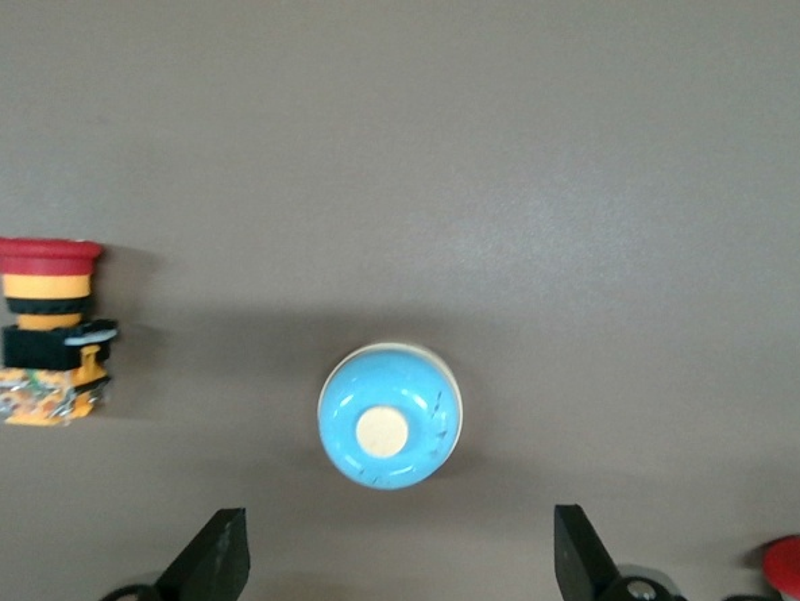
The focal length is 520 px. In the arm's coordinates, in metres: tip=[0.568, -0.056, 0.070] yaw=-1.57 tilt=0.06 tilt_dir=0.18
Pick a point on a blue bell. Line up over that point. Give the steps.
Blue bell: at (391, 413)
Where the gripper would land: (407, 470)
Error right in the picture ≈ -0.005 m
Error up in the picture ≈ 0.024 m
Picture right, in the arm's axes = (cos(yaw), sin(yaw)) = (cos(-1.57), sin(-1.57)) = (0.001, -1.000)
Picture up, in the arm's axes = (-sin(yaw), cos(yaw)) = (1.000, 0.001)
Move = error right × picture right + error up × picture up = -0.005 × (0.001, -1.000) + 0.024 × (1.000, 0.001) = (0.024, 0.005) m
Target = tip + move = (0.568, -0.056) + (0.024, 0.005) = (0.592, -0.051) m
Distance to move = √(0.024² + 0.005²) = 0.025 m
Lined up already (within 0.02 m)? 0.025 ≥ 0.02, so no
